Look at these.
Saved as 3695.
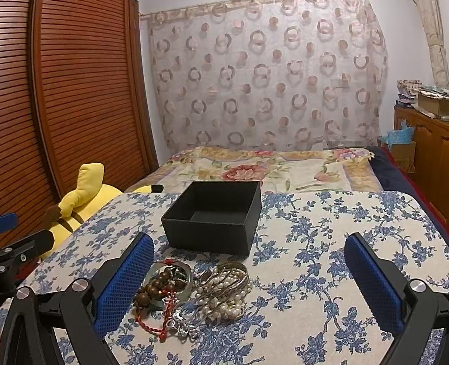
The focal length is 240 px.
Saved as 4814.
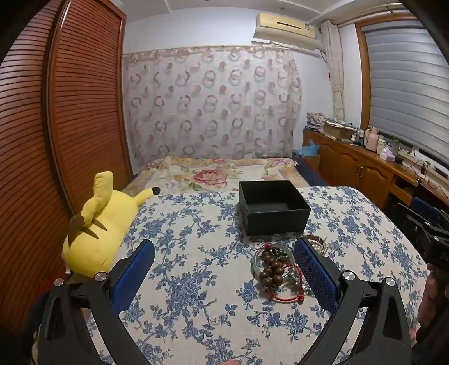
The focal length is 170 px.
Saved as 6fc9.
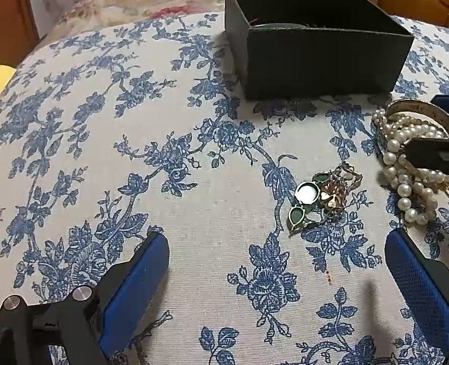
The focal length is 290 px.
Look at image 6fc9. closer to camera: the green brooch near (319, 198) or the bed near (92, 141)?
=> green brooch
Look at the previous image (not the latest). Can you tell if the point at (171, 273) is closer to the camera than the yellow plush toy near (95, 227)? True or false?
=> true
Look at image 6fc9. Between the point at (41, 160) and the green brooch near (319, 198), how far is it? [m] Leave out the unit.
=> 0.2
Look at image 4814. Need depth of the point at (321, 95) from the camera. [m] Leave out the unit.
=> 1.9
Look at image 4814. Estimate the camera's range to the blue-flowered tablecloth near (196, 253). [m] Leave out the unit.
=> 0.3
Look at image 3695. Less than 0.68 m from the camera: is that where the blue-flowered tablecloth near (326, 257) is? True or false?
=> true
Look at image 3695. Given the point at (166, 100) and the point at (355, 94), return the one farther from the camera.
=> point at (166, 100)
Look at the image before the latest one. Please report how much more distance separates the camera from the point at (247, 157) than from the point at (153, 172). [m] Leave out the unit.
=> 1.1
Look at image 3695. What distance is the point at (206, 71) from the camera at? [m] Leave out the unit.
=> 2.1
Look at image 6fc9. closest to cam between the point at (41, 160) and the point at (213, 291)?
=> point at (213, 291)
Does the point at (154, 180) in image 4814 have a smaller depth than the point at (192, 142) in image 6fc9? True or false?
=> false
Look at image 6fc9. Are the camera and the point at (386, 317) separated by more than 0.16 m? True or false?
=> false
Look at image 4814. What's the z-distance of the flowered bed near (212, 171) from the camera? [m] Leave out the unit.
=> 1.4
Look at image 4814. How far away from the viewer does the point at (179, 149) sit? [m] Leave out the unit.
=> 2.2
